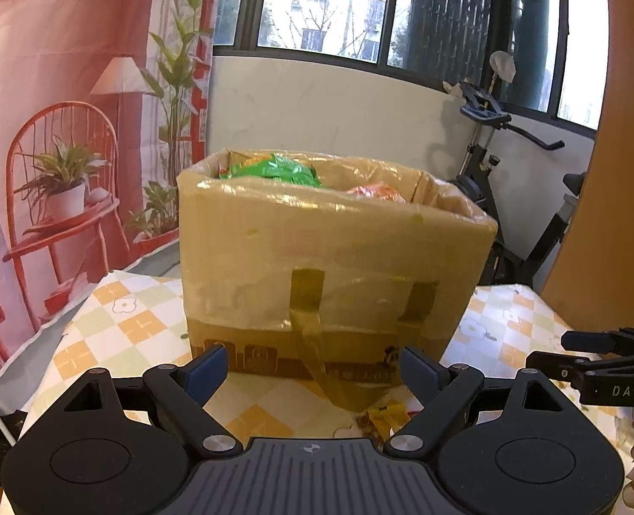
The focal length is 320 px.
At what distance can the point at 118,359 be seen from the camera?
31.5cm

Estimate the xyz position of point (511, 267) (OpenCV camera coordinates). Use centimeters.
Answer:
(79.1, 3.3, 111.6)

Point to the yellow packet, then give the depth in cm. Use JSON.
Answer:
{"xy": [385, 414], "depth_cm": 30.0}

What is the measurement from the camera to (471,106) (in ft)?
3.93

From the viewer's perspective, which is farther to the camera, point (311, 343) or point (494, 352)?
point (494, 352)

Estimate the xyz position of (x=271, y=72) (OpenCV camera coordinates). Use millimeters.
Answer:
(-210, -886, 1318)

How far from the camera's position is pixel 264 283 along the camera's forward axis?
0.27 meters

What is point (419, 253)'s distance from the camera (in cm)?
26.7

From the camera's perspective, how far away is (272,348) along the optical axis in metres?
0.32

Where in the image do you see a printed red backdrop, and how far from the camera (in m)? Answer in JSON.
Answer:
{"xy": [63, 157], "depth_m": 0.615}

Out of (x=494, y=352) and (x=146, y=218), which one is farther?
(x=146, y=218)

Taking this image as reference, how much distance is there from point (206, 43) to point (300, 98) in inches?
21.40

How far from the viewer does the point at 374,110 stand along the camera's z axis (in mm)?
1490

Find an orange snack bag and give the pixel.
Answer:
(376, 193)

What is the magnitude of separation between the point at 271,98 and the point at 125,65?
792 mm

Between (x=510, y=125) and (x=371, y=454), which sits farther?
(x=510, y=125)

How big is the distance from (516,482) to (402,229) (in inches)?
8.93

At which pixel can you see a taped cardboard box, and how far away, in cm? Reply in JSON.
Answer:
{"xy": [331, 258], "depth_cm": 26.6}

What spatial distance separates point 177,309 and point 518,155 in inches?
64.16

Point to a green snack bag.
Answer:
[276, 171]

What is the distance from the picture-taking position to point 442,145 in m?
1.63

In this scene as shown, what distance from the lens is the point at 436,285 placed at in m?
0.28
